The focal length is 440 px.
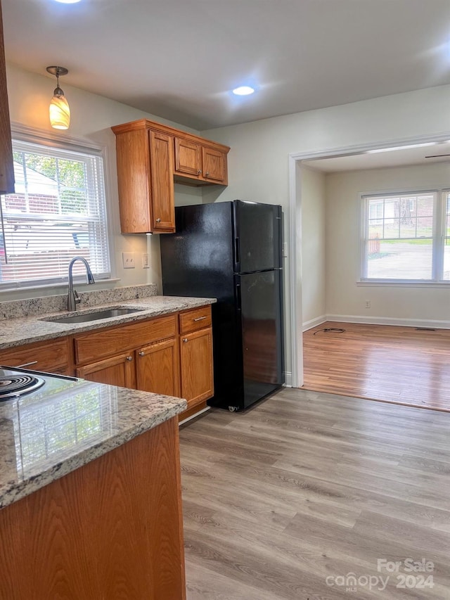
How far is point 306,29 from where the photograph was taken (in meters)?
2.33

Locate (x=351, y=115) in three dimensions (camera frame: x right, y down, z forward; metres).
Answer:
(1.03, -1.50, 3.57)

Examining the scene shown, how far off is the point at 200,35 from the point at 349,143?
1.70 metres

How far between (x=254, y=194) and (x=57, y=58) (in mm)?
2007

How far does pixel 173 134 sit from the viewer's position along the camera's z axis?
3422 millimetres

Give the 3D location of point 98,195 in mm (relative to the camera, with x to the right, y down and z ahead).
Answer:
(-939, -780, 3281)

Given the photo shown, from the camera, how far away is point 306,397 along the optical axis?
12.5ft

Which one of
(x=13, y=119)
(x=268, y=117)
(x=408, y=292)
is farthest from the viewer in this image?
(x=408, y=292)

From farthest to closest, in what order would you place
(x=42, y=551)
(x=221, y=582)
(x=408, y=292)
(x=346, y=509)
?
(x=408, y=292)
(x=346, y=509)
(x=221, y=582)
(x=42, y=551)

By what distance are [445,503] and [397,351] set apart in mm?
3284

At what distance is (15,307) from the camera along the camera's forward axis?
8.75ft

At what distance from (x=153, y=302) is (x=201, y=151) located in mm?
1407

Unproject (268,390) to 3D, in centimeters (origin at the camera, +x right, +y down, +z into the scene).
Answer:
(38, 79, 383)

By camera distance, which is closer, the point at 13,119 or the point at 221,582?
the point at 221,582

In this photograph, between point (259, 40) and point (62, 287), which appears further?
point (62, 287)

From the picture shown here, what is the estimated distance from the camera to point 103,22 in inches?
85.7

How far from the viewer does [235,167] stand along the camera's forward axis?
163 inches

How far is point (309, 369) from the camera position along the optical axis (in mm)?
4629

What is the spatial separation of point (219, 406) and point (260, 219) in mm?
1568

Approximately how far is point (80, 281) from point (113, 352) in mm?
771

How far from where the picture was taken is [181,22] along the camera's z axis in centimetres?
221

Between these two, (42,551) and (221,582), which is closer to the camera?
(42,551)

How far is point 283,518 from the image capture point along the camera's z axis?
6.96 feet
